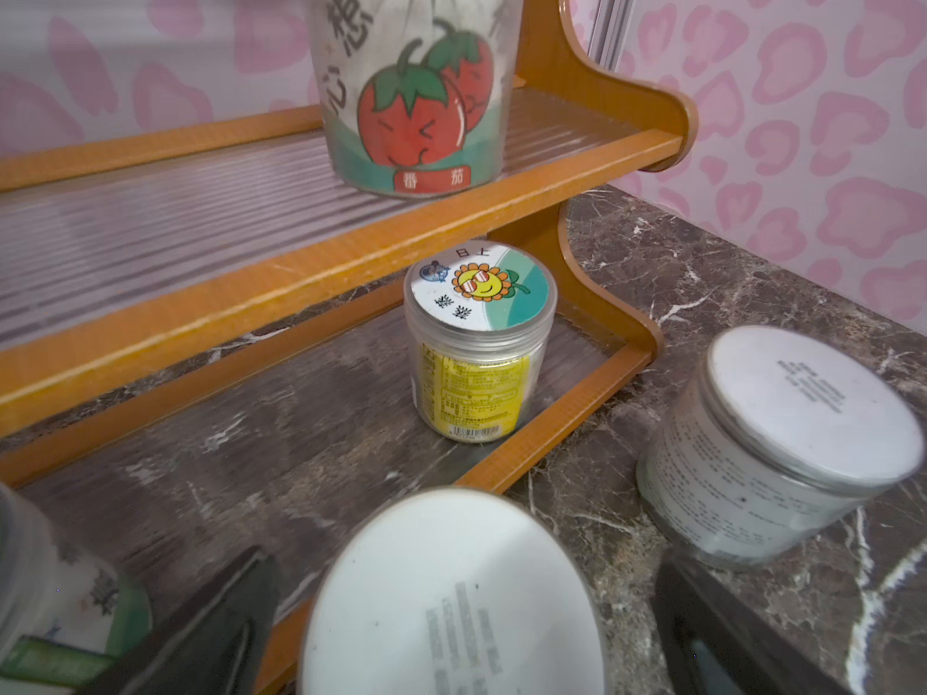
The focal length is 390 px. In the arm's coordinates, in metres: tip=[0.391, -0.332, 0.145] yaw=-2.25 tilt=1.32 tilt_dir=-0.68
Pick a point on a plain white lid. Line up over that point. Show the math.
Plain white lid: at (450, 536)
Spot straight below the gripper: (460, 605)
Error right in the picture ≈ -0.004 m
Error up in the picture ≈ 0.019 m
Picture right, in the arm's axes = (cos(yaw), sin(yaw)) = (cos(-2.25), sin(-2.25)) = (-0.628, -0.778)
Picture up, in the arm's axes = (-sin(yaw), cos(yaw)) = (0.778, -0.628)
Move = error right · picture right + error up · picture up = -0.004 · (-0.628, -0.778) + 0.019 · (0.778, -0.628) = (0.017, -0.009) m
New position = tip + move = (0.391, -0.332) + (0.017, -0.009) = (0.408, -0.341) m
Length of the move = √(0.017² + (-0.009)²) = 0.019 m
Lined up before the move (within 0.02 m)? 0.019 < 0.02, so yes
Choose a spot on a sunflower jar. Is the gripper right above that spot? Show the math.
Sunflower jar: at (481, 294)
Spot straight below the gripper: (460, 605)
Error right in the picture ≈ 0.010 m
Error up in the picture ≈ 0.131 m
Picture right, in the arm's axes = (cos(yaw), sin(yaw)) = (cos(-2.25), sin(-2.25)) = (-0.628, -0.778)
Picture up, in the arm's axes = (-sin(yaw), cos(yaw)) = (0.778, -0.628)
Move = error right · picture right + error up · picture up = 0.010 · (-0.628, -0.778) + 0.131 · (0.778, -0.628) = (0.096, -0.090) m
New position = tip + move = (0.391, -0.332) + (0.096, -0.090) = (0.487, -0.422) m
Length of the move = √(0.096² + (-0.090)²) = 0.132 m
Lined up (within 0.02 m)? 0.132 ≥ 0.02, so no
